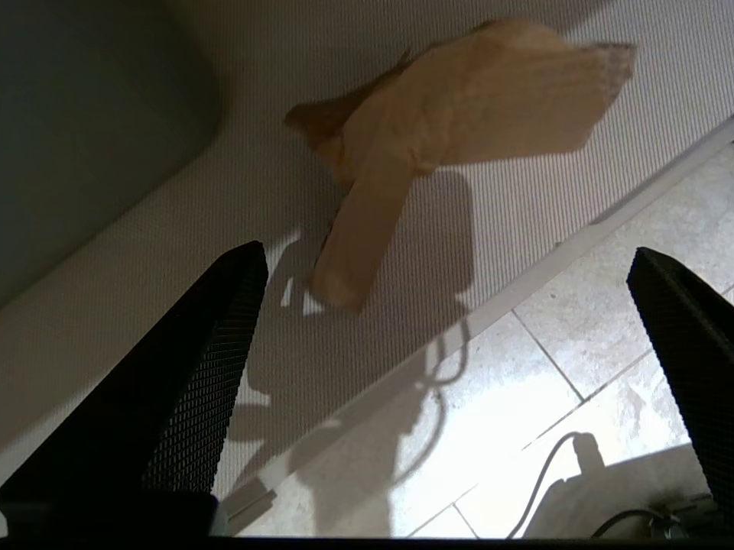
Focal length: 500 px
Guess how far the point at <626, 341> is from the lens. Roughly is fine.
Somewhere near 0.59 m.
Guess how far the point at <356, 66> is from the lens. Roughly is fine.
Somewhere near 0.22 m.
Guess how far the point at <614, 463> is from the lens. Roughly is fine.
Somewhere near 0.57 m.
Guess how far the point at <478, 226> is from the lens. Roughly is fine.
Somewhere near 0.20 m.
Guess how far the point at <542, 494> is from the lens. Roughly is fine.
Somewhere near 0.57 m.
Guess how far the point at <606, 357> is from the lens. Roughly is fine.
Somewhere near 0.59 m.
